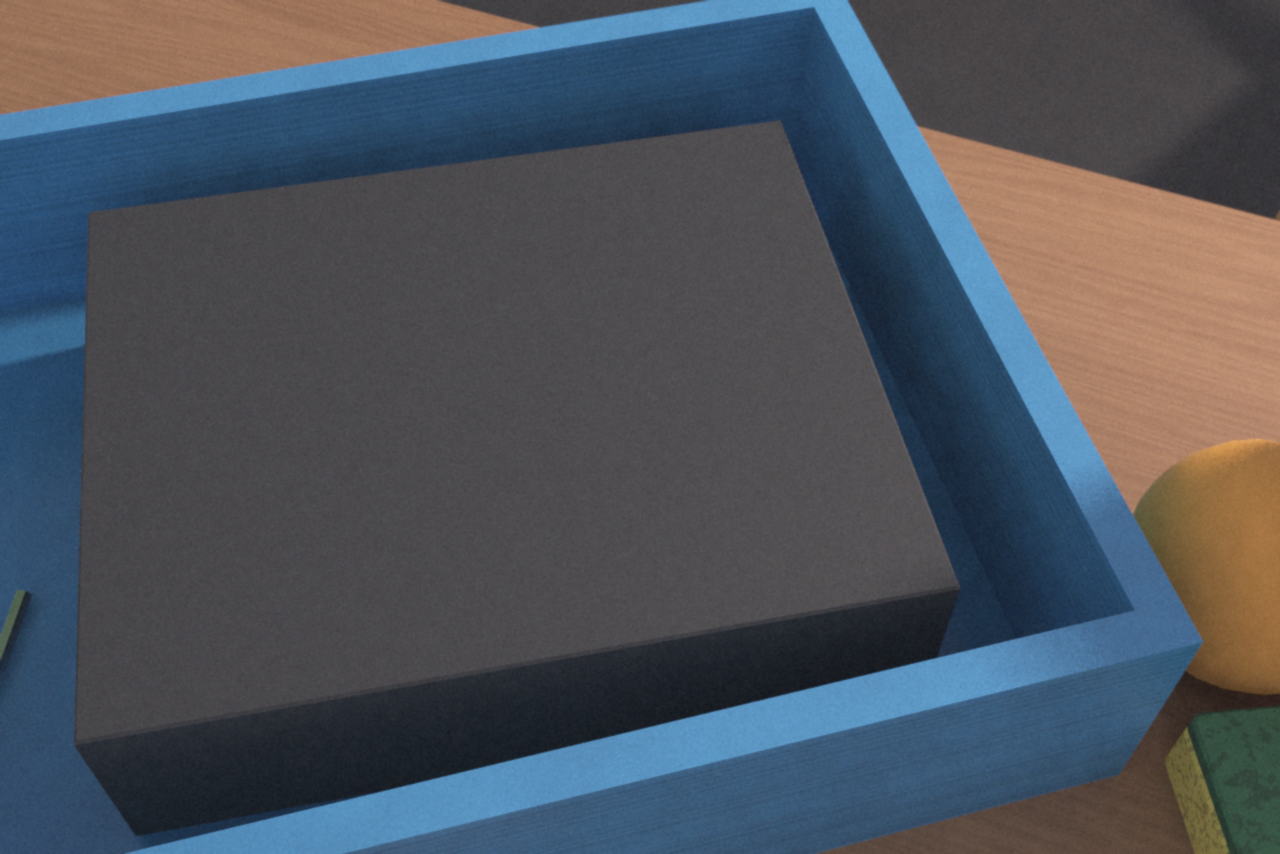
**Is the point at 979,179 farther from the camera than the point at 407,471, or is it the other way around?**
The point at 979,179 is further away.

**How much distance separates the camera from the box at 476,472?**
39.8 cm from the camera.

**is the point at 1126,111 more distant from the lens than the point at 399,221
Return a boolean.**
true

**Need depth of the point at 728,214 from the camera.**
45.6 cm.

**I'd like the distance from the camera to the point at 433,160.**
The camera is 50.3 cm from the point at 433,160.

**Please estimate how far the box at 476,472 lies from the point at 399,221.**
Approximately 9.8 cm.

